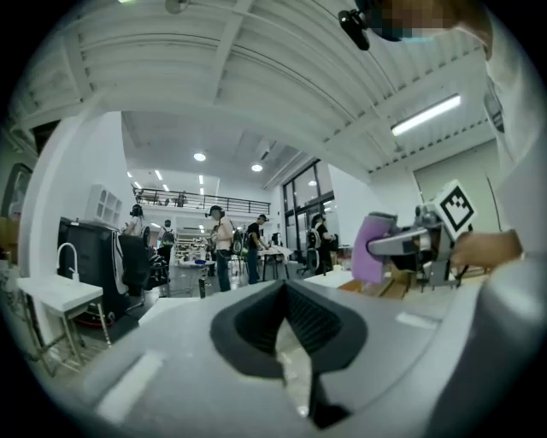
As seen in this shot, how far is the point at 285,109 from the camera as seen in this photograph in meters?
1.480

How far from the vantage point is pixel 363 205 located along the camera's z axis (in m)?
3.350

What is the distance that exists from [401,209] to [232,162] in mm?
7891

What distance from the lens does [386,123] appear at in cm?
149.4

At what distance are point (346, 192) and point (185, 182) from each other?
845.0 centimetres

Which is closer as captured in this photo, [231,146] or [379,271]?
[379,271]

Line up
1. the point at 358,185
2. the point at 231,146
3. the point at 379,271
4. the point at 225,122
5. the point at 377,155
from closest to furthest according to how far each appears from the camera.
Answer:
the point at 379,271
the point at 225,122
the point at 377,155
the point at 358,185
the point at 231,146

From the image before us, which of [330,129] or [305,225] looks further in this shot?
[305,225]

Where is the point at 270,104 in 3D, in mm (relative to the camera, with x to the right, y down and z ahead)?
(-132, -1479, 1381)

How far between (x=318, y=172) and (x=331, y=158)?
3.406m

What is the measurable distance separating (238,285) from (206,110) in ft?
10.752

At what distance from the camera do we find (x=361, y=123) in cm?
152.3

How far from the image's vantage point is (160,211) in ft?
16.490

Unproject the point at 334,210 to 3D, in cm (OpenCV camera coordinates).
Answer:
(203.5, -24.0, 465.6)

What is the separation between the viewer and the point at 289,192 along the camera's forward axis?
7.098 m

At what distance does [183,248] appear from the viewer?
542.0 centimetres

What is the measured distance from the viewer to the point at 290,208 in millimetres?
6985

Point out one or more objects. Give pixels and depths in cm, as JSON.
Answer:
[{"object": "cloth", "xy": [365, 260], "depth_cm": 20.1}]
